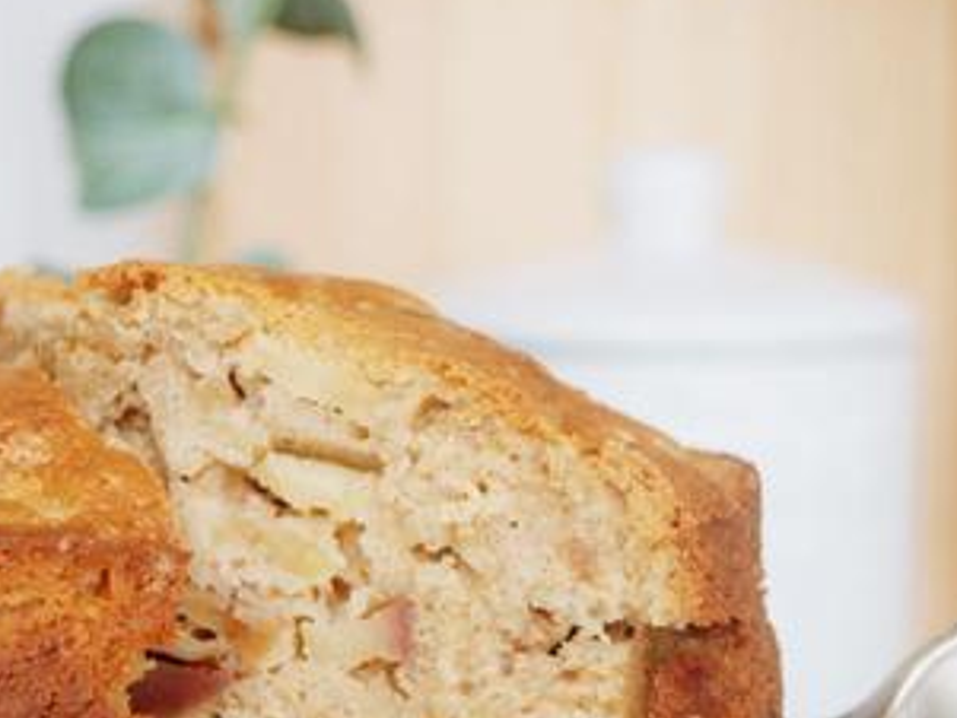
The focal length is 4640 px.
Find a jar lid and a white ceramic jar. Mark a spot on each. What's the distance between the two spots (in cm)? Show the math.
Jar lid: at (675, 281), depth ≈ 111.4 cm
White ceramic jar: at (761, 408), depth ≈ 110.4 cm
Gap in the image plane ≈ 3.6 cm
Depth gap = 111.4 − 110.4 = 1.0 cm
Total distance = √(gap in the image plane² + depth gap²) = √(3.6² + 1.0²) = 3.7 cm
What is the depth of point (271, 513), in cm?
79.8
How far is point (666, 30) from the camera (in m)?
1.259
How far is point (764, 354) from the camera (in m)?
1.099
